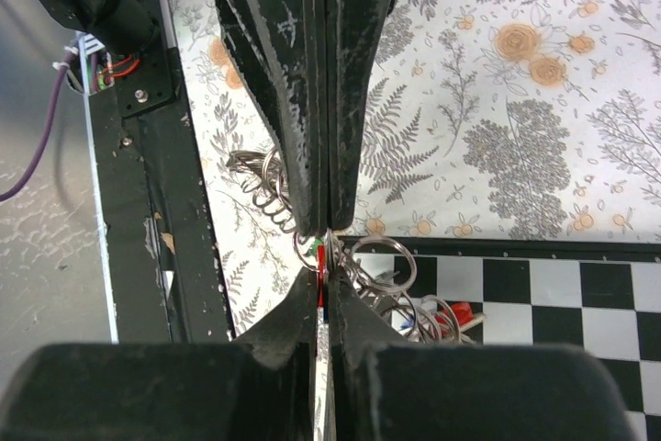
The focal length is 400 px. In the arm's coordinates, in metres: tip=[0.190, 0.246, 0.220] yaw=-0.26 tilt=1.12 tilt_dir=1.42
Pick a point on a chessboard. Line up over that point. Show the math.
Chessboard: at (626, 310)
Going straight down, the gripper lands at: (380, 300)
Error right in the picture ~ 0.185 m
Error up in the picture ~ -0.011 m
Picture right, in the arm's axes = (cos(yaw), sin(yaw)) = (cos(-0.26), sin(-0.26)) = (0.966, -0.257)
Picture up, in the arm's axes = (-sin(yaw), cos(yaw)) = (0.257, 0.966)
Move = error right * picture right + error up * picture up = 0.185 * (0.966, -0.257) + (-0.011) * (0.257, 0.966) = (0.176, -0.058) m
New position = tip + move = (0.190, 0.246) + (0.176, -0.058) = (0.366, 0.188) m
Distance to move = sqrt(0.176**2 + (-0.058)**2) = 0.185 m
Lined up before the move (within 0.02 m)? 0.185 >= 0.02, so no
